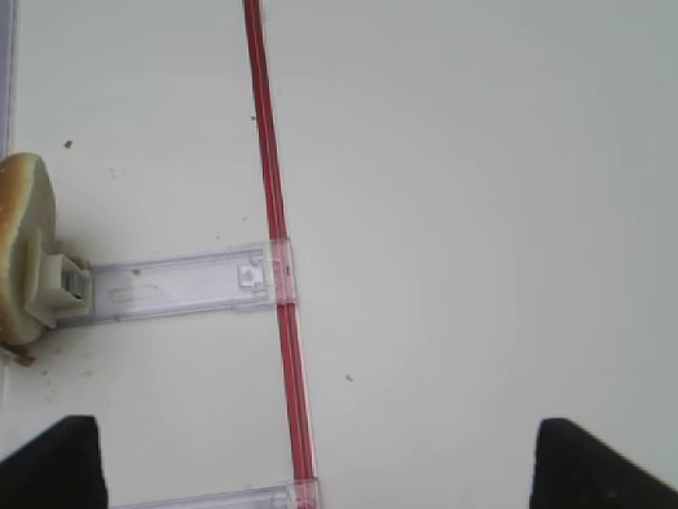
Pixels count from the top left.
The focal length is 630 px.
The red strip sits 23 cm from the gripper's fingertips.
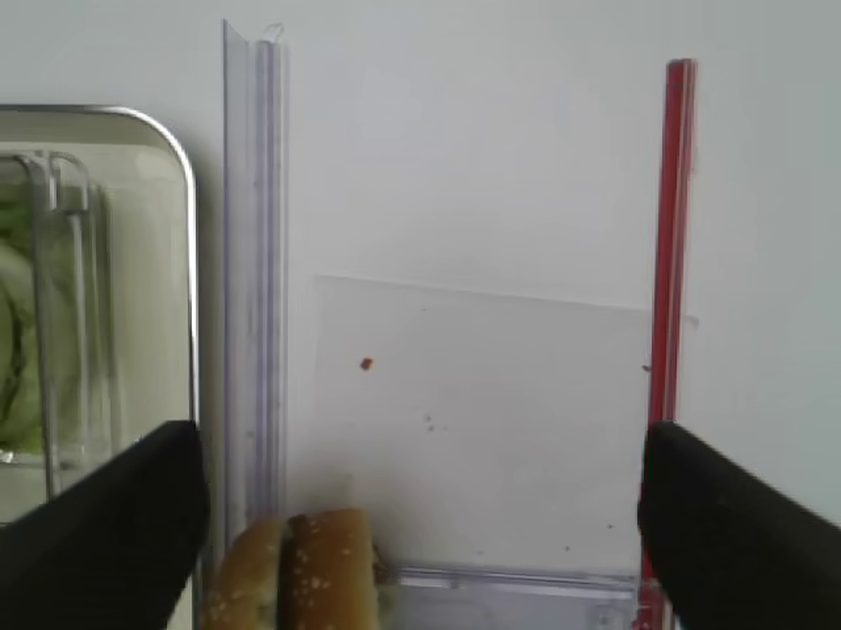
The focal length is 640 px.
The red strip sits 20 cm from the gripper's fingertips.
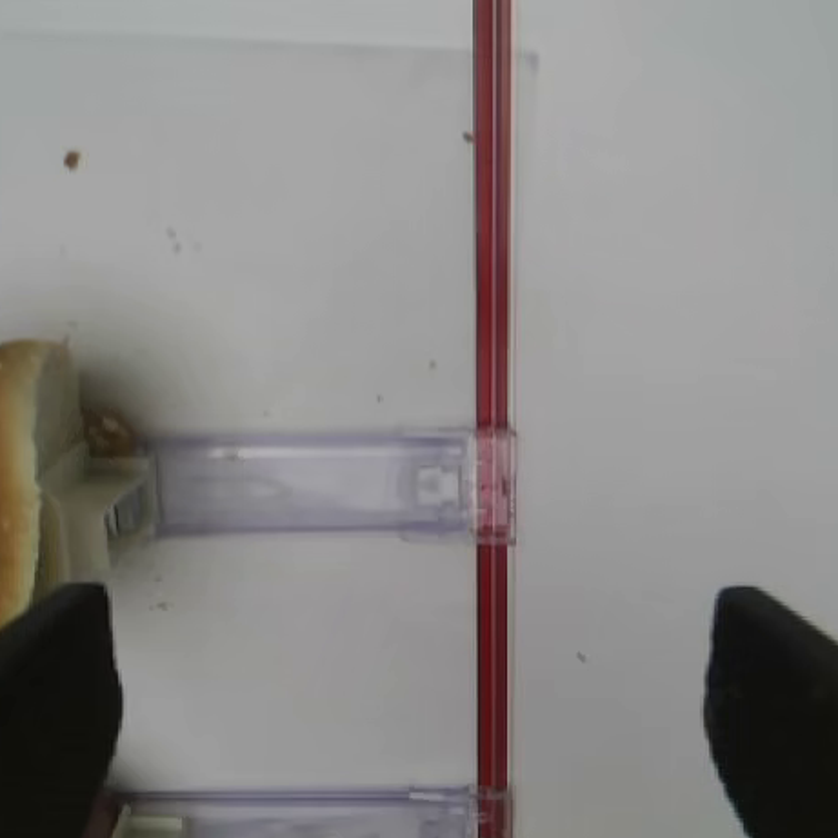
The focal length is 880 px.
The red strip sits 20 cm from the gripper's fingertips.
